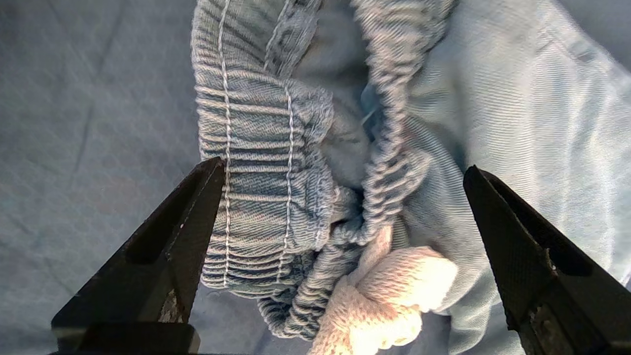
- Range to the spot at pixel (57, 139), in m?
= 0.143
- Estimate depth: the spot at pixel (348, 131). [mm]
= 141
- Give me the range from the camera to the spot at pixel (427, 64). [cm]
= 15.0
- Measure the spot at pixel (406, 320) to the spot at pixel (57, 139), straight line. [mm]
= 176
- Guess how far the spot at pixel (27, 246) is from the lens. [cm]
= 15.6
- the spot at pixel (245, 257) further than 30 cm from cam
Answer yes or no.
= no
